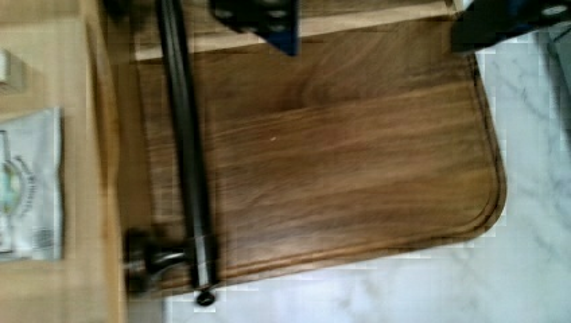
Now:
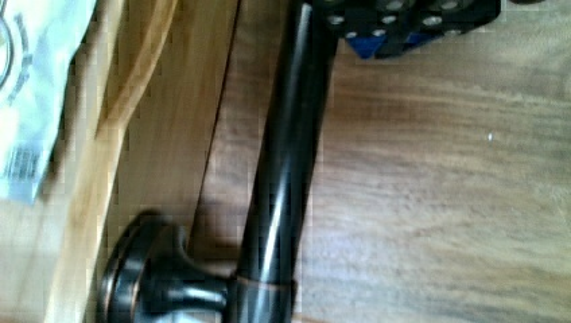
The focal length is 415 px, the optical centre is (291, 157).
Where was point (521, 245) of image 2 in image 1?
[306, 187]
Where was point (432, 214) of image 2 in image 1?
[258, 188]
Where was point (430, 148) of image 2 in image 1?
[246, 155]
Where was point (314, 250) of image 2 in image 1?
hidden
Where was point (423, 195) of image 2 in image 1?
[251, 180]
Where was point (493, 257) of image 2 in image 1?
[295, 199]
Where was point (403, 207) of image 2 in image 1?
[243, 191]
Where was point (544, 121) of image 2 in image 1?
[297, 122]
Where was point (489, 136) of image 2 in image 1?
[273, 139]
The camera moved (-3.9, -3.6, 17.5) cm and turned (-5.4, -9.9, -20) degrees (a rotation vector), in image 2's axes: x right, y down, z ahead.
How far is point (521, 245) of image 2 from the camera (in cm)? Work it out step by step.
Match in image 1: (306, 187)
Lens distortion: small
With the camera's turn undone = (306, 187) rotated by (5.4, 9.9, 20) degrees = (373, 165)
Disparity in x = 373 - 521 = -148 px
Pixels from centre = 373 - 291 = 82 px
Depth = (focal length * move right - pixels from centre * move ahead) / disparity = (415 * (-3.9) - 82 * 17.5) / (-148) = (-1618.5 - 1435) / (-148) = -3053.5 / (-148) = 20.6 cm
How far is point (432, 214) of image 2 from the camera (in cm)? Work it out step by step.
Match in image 1: (258, 188)
Lens distortion: small
With the camera's turn undone = (258, 188) rotated by (5.4, 9.9, 20) degrees = (327, 149)
Disparity in x = 327 - 432 = -105 px
Pixels from centre = 327 - 291 = 36 px
Depth = (focal length * move right - pixels from centre * move ahead) / disparity = (415 * (-3.9) - 36 * 17.5) / (-105) = (-1618.5 - 630) / (-105) = -2248.5 / (-105) = 21.4 cm
